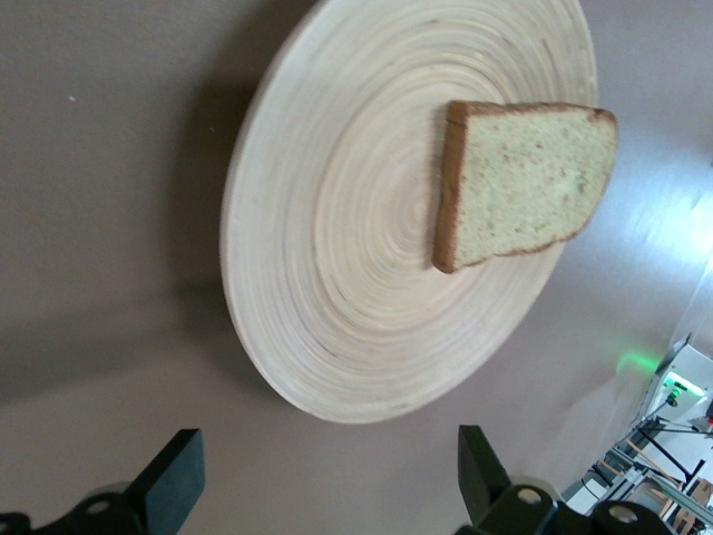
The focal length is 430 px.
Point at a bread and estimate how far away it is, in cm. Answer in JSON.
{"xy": [526, 166], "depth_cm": 29.6}
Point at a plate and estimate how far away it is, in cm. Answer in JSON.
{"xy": [350, 323], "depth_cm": 28.9}
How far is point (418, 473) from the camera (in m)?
0.48
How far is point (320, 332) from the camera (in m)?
0.27
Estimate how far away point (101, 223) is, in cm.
19.2
